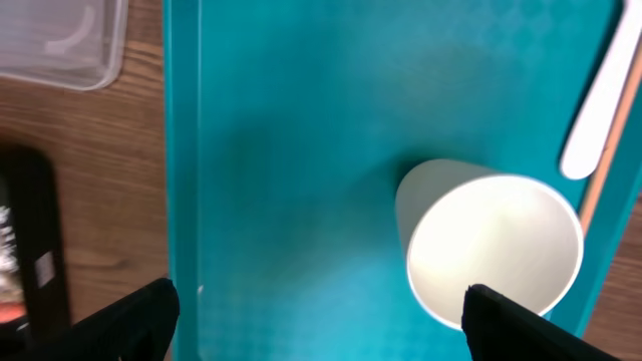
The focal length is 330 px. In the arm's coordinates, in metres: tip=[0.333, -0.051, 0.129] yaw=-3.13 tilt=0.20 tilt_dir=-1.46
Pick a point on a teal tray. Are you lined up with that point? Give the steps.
Teal tray: at (331, 90)
Spot straight below the gripper: (324, 180)
Offset right in the image ≈ 0.004 m
Offset up in the image ≈ 0.060 m
Image right, in the arm's axes = (cos(yaw), sin(yaw)) = (cos(-3.13), sin(-3.13)) = (-1.000, -0.012)
Image up, in the arm's axes = (-sin(yaw), cos(yaw)) = (0.012, -1.000)
Move = offset right * image right + offset up * image up = 0.004 * (-1.000, -0.012) + 0.060 * (0.012, -1.000) = (-0.003, -0.060) m
Target = tip + move = (0.333, -0.051) + (-0.003, -0.060) = (0.330, -0.111) m
Length of the move = sqrt((-0.003)^2 + (-0.060)^2) = 0.060 m
Lined up (within 0.02 m)? 0.060 >= 0.02, so no
